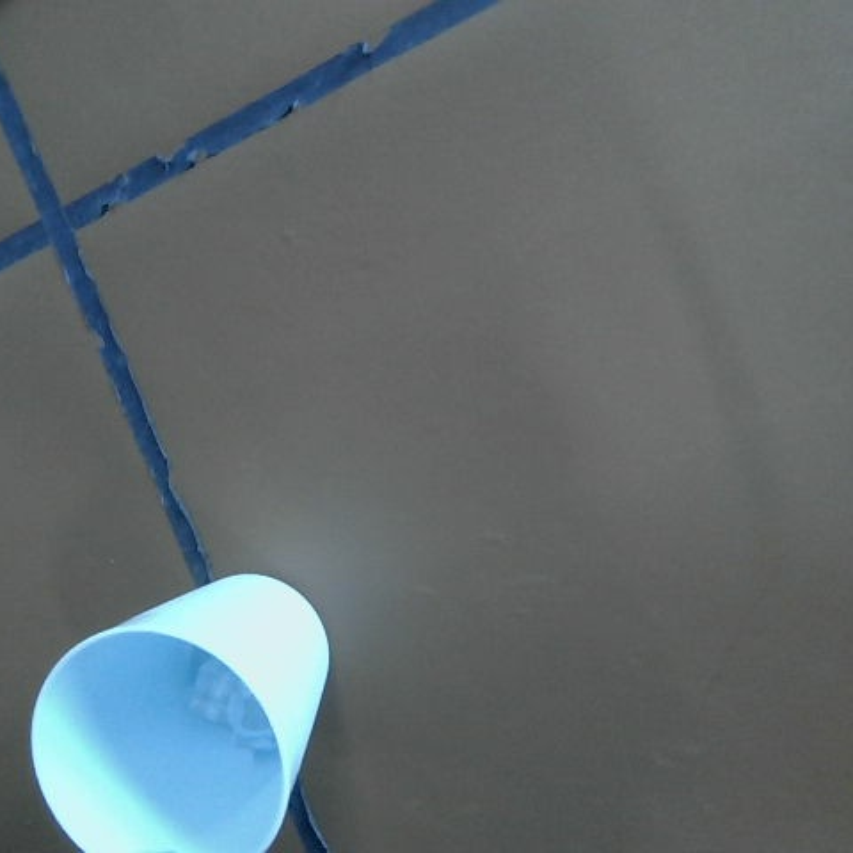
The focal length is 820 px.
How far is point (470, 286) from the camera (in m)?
0.270
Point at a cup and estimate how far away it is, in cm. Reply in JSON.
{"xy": [171, 724], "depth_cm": 27.8}
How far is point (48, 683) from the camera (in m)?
0.228
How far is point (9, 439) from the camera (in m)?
0.317
